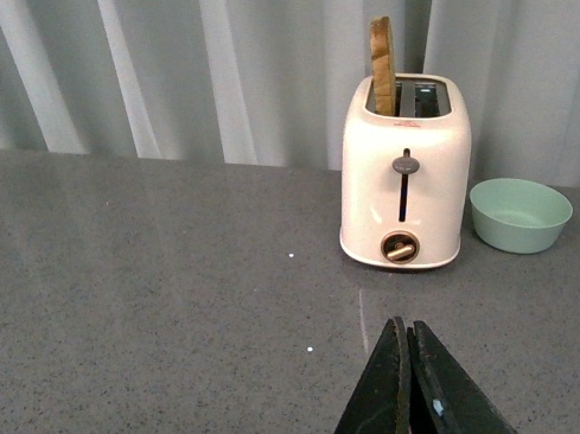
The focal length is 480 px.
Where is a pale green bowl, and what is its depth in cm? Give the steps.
Position in the image: (509, 229)
Edge pixels: (472, 212), (567, 220)
Size in the image = √((567 − 472)² + (220 − 212)²) = 95 px
Physical size ≈ 11.3 cm
Distance = focal length × physical size ÷ size in the image = 480 × 11.3 ÷ 95 = 57.1 cm
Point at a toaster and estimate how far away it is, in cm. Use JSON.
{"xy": [406, 159], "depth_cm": 42.3}
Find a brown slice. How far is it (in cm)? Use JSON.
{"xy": [382, 57], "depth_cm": 47.1}
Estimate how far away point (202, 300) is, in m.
0.480
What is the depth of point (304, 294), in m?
0.488
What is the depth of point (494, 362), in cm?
41.5
